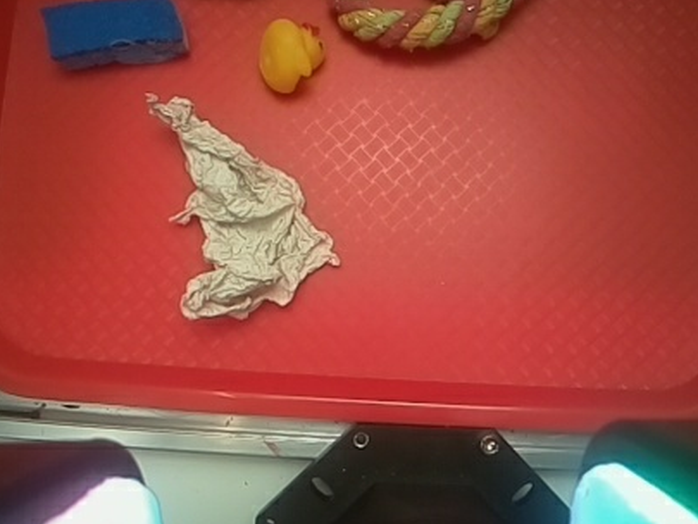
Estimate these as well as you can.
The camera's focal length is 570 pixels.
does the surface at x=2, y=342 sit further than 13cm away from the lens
yep
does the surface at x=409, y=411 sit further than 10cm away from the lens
yep
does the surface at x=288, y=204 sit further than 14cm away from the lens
yep
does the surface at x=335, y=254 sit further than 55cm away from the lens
nope
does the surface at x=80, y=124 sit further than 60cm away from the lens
nope
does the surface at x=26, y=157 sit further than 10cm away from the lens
yep
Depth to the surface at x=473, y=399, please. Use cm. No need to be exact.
I'd estimate 27cm.
